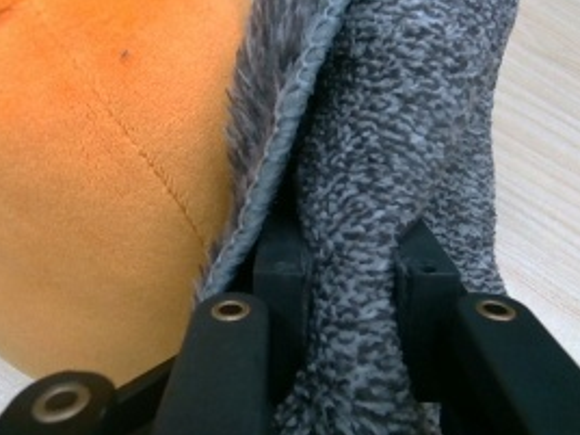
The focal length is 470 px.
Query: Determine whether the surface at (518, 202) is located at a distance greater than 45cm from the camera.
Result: No.
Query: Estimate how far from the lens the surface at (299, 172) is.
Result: 9.2cm.
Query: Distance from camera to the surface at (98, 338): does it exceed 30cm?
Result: No.
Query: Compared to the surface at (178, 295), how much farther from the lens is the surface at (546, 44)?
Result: 17.7cm.
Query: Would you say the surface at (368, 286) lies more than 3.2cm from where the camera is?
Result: Yes.
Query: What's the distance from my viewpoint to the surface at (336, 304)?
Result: 7.9cm.
